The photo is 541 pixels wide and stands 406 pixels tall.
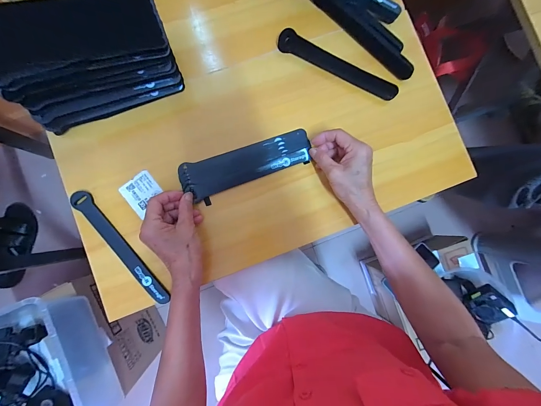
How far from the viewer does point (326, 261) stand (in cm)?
87.1

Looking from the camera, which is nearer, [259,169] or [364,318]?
[259,169]

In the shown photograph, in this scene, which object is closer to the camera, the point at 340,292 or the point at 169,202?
the point at 169,202

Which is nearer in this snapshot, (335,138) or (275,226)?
(335,138)

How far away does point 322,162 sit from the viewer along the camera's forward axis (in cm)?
35.6

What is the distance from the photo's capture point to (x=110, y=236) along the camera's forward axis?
1.181 feet

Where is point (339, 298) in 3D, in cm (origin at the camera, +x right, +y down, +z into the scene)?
(12.2, 16.9, 44.9)

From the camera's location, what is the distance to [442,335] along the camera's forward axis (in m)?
0.313

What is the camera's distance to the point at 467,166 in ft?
1.339

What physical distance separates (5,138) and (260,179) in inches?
34.27

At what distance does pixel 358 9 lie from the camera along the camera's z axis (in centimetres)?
39.2

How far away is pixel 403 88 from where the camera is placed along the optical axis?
0.410 meters

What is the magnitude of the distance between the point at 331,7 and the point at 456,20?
0.599 metres

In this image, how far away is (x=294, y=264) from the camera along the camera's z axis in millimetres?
417

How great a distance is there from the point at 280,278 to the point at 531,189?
499 millimetres

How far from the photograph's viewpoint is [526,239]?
2.960ft

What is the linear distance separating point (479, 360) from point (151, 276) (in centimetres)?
41.7

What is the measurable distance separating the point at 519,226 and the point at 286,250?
1.007 meters

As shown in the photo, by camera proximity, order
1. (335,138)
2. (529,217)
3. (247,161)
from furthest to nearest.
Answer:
(529,217)
(247,161)
(335,138)

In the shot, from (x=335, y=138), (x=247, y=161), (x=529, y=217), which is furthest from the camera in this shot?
(x=529, y=217)

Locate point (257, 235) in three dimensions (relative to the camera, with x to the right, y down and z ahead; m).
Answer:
(-0.020, 0.050, 0.392)

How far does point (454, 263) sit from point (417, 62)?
59.1 centimetres

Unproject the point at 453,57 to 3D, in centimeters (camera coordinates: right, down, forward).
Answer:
(56.0, -44.6, 77.8)
